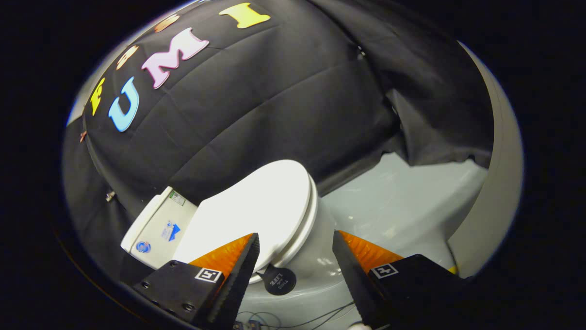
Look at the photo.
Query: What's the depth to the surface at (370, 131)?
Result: The depth is 75.6 centimetres.
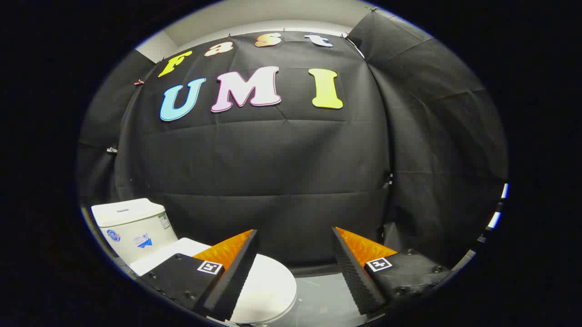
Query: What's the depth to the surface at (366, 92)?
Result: The depth is 68.4 centimetres.
